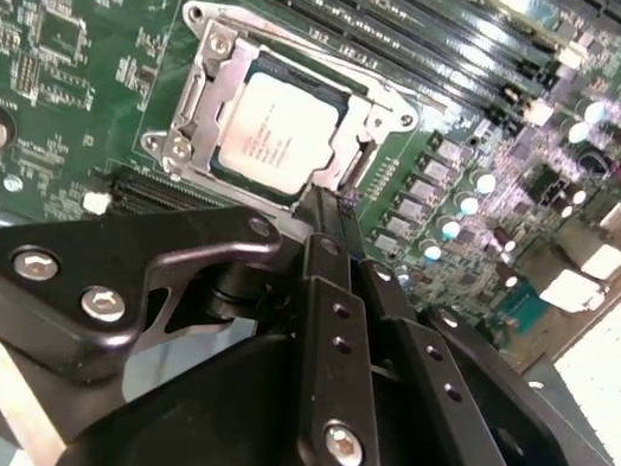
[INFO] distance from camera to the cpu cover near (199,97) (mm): 187
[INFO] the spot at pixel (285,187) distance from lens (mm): 206
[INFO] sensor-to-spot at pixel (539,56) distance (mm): 185
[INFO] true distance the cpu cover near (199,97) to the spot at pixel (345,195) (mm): 75
